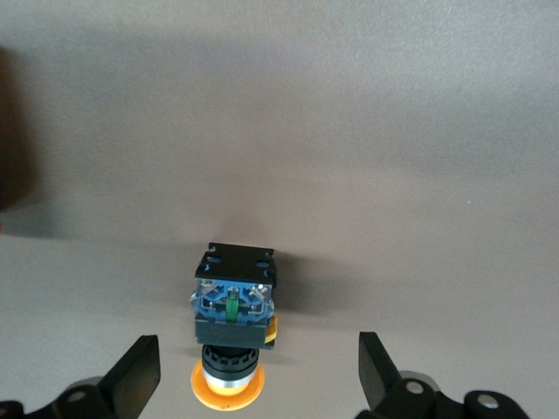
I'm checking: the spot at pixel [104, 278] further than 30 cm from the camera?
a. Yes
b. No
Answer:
b
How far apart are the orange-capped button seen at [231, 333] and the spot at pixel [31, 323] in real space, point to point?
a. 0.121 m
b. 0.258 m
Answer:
a
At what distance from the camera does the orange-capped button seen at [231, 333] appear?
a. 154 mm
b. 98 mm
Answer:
a
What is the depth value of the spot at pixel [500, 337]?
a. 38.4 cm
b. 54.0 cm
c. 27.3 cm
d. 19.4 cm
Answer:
d
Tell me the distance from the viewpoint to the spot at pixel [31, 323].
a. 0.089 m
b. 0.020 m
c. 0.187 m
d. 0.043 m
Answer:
c
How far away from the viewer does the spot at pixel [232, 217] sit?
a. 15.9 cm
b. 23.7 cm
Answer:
a
